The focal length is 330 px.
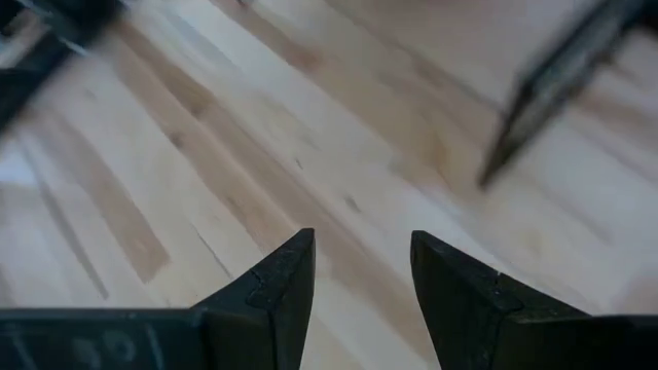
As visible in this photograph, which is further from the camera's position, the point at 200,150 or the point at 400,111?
the point at 200,150

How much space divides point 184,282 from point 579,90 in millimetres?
453

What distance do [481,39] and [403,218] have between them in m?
0.211

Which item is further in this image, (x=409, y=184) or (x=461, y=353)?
(x=409, y=184)

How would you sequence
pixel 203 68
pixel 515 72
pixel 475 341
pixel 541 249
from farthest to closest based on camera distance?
1. pixel 203 68
2. pixel 515 72
3. pixel 541 249
4. pixel 475 341

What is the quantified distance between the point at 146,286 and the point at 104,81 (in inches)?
12.82

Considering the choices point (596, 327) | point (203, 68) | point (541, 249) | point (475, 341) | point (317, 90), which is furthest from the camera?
point (203, 68)

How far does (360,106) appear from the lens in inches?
14.69

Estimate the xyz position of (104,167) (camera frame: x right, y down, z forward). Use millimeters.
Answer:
(-316, -30, 457)

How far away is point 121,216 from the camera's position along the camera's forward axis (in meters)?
0.426

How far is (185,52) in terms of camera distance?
0.471m

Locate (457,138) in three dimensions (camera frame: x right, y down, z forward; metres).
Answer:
(0.124, -0.051, 0.334)

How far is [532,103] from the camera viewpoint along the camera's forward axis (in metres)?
0.322

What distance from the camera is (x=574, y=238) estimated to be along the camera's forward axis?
0.284 metres

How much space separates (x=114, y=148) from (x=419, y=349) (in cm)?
46.1

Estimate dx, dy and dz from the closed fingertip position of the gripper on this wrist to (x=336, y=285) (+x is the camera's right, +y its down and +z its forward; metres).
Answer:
(-0.007, 0.077, 0.220)

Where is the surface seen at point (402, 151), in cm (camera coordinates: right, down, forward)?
(7.2, -3.8, 34.6)

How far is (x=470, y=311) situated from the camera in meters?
0.067

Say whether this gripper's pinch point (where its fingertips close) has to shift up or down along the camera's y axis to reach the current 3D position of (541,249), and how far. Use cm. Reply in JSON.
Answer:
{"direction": "down", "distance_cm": 3.4}

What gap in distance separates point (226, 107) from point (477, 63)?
11.74 inches

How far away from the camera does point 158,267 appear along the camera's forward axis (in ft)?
1.283

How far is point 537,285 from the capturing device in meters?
0.283

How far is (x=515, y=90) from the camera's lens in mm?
330

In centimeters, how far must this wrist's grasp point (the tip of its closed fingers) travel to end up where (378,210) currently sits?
23.0

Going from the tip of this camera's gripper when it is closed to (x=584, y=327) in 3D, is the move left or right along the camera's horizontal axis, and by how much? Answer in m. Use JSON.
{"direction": "right", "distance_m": 0.021}

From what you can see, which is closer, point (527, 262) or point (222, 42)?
point (527, 262)

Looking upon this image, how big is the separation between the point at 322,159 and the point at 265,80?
0.447 ft
